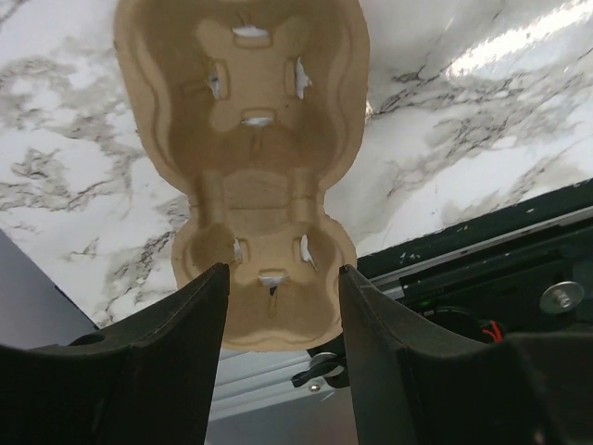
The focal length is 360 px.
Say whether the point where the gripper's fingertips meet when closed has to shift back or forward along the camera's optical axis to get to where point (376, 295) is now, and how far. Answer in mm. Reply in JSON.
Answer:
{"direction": "back", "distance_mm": 42}

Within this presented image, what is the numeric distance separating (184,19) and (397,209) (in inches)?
6.22

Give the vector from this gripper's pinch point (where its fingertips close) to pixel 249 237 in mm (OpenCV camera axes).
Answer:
(-27, -11, 94)

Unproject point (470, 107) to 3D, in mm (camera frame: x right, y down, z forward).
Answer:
(95, -67, 200)

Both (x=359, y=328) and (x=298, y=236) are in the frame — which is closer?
(x=359, y=328)

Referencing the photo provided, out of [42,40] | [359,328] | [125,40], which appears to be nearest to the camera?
[359,328]

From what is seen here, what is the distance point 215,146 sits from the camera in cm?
19.8

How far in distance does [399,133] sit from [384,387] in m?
0.167

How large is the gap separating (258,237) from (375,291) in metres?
0.142

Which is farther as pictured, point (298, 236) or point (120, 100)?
point (298, 236)

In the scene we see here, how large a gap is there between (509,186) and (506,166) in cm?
1.4

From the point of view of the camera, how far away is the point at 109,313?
0.286m

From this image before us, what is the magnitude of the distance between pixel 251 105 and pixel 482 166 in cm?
14.1

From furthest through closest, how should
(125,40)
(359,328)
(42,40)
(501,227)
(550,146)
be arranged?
(501,227)
(550,146)
(42,40)
(125,40)
(359,328)

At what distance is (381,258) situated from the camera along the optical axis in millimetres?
256

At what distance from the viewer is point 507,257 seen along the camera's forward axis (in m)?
0.250

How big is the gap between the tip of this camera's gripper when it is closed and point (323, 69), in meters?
0.091

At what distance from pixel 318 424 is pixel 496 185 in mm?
277

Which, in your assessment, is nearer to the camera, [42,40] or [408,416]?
[408,416]

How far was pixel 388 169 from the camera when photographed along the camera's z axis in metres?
0.220

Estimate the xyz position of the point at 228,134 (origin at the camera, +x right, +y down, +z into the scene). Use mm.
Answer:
(-39, -51, 202)

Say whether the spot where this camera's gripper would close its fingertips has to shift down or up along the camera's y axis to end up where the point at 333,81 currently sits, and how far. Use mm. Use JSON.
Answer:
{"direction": "up", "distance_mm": 81}

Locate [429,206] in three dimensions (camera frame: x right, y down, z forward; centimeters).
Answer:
(8.4, -1.3, 23.2)

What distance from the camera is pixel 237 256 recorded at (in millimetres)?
249

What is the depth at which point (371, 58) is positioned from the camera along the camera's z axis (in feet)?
0.619

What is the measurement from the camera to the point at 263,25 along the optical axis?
0.178m

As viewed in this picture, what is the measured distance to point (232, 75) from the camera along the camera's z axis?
193 millimetres
